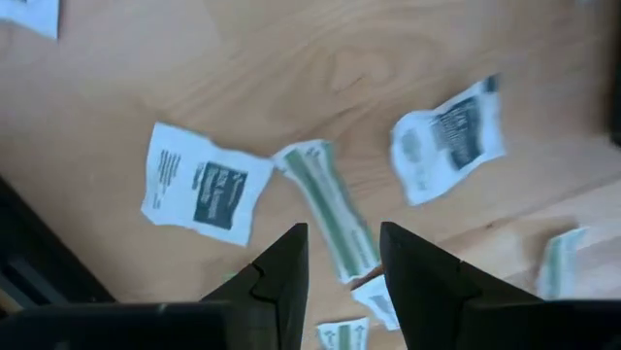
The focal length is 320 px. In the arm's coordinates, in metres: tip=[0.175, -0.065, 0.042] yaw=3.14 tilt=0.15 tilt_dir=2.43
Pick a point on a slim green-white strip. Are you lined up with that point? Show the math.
Slim green-white strip: pixel (325, 198)
Where the gripper would land: (322, 173)
Gap right in the picture ≈ 0.002 m
Gap up in the picture ≈ -0.014 m
Picture right, in the arm's axes = (cos(yaw), sin(yaw)) = (cos(3.14), sin(3.14)) = (-1.000, 0.002)
Picture up, in the arm's axes = (-sin(yaw), cos(yaw)) = (-0.002, -1.000)
Move = gap right · picture right + gap up · picture up = 0.002 · (-1.000, 0.002) + (-0.014) · (-0.002, -1.000) = (-0.002, 0.014) m
Target = tip + move = (0.175, -0.065) + (-0.002, 0.014) = (0.173, -0.051) m
Distance to move = √((-0.002)² + 0.014²) = 0.014 m
Lined up (within 0.02 m)? 0.014 < 0.02, so yes
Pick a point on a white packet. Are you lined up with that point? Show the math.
White packet: pixel (203, 185)
Where the gripper would land: (322, 173)
Gap right in the picture ≈ -0.057 m
Gap up in the picture ≈ -0.001 m
Picture right, in the arm's axes = (cos(yaw), sin(yaw)) = (cos(3.14), sin(3.14)) = (-1.000, 0.002)
Picture up, in the arm's axes = (-sin(yaw), cos(yaw)) = (-0.002, -1.000)
Move = gap right · picture right + gap up · picture up = -0.057 · (-1.000, 0.002) + (-0.001) · (-0.002, -1.000) = (0.057, 0.001) m
Target = tip + move = (0.175, -0.065) + (0.057, 0.001) = (0.232, -0.064) m
Distance to move = √(0.057² + 0.001²) = 0.057 m
Lined up (within 0.02 m)? 0.057 ≥ 0.02, so no
